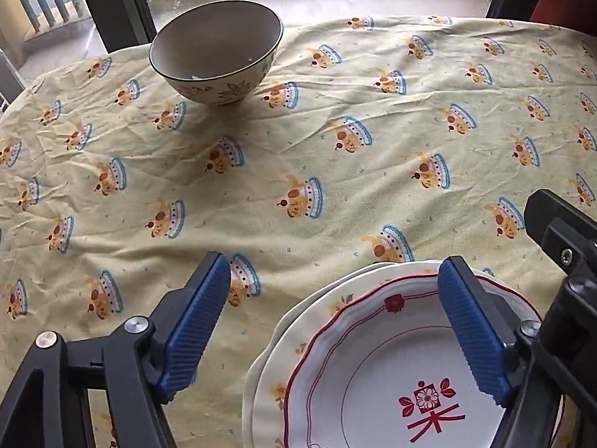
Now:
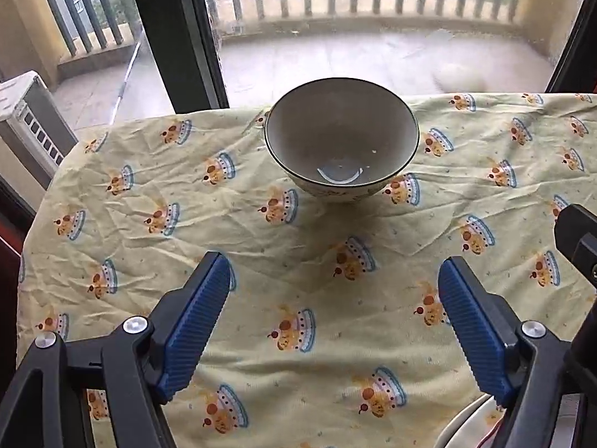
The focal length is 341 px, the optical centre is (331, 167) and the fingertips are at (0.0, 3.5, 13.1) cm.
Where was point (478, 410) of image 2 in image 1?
[322, 298]
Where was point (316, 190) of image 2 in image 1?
[186, 90]
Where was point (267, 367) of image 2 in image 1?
[140, 253]
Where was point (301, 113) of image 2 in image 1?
[186, 32]
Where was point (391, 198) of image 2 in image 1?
[269, 103]
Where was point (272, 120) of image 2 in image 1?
[158, 39]
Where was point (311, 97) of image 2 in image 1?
[196, 19]
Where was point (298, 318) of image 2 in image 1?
[171, 209]
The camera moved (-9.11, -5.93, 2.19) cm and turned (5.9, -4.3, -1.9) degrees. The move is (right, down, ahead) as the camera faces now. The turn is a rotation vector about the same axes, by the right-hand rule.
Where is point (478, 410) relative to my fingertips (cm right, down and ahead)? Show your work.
In image 1: (322, 298)
Lens distortion: too large to triangulate
Depth ≈ 16.4 cm
Right of the camera ≈ 9.6 cm
Down from the camera ≈ 15.7 cm
From the fingertips = (right, down, depth) − fingertips = (9.6, 15.7, 16.4) − (0.0, 3.5, 13.1) = (9.6, 12.2, 3.3) cm
Between the fingers? no
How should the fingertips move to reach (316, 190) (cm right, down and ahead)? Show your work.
In image 1: (186, 90)
Lens distortion: too large to triangulate
Depth ≈ 25.7 cm
Right of the camera = (x − centre x) × depth ÷ focal length = (316 − 331) × 25.7 ÷ 341 = -1.1 cm
Down from the camera = (y − centre y) × depth ÷ focal length = (190 − 167) × 25.7 ÷ 341 = 1.7 cm
From the fingertips = (right, down, depth) − fingertips = (-1.1, 1.7, 25.7) − (0.0, 3.5, 13.1) = (-1.1, -1.8, 12.6) cm
Between the fingers? no
